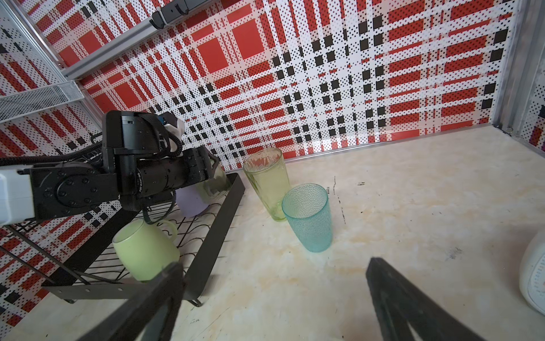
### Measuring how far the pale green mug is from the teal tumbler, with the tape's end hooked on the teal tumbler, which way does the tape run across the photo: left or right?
Left.

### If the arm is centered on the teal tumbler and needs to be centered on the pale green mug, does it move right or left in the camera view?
Left.

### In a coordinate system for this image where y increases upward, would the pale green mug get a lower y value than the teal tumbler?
Yes.

